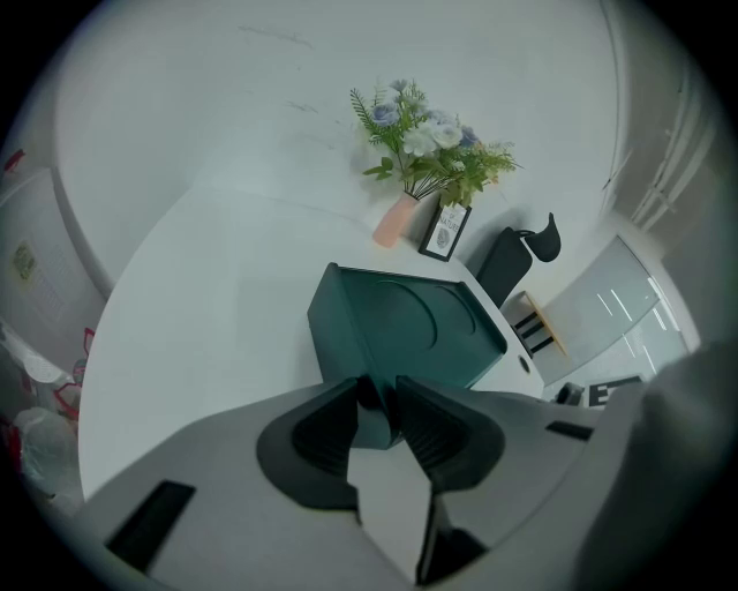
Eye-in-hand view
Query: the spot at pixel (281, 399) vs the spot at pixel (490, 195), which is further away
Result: The spot at pixel (490, 195)
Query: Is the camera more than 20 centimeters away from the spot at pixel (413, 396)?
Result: No
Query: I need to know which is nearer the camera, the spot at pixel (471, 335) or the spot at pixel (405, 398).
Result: The spot at pixel (405, 398)
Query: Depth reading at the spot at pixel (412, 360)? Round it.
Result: 14 centimeters
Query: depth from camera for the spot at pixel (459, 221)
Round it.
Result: 51 centimeters
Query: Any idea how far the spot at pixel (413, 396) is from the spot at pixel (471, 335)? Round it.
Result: 15 centimeters
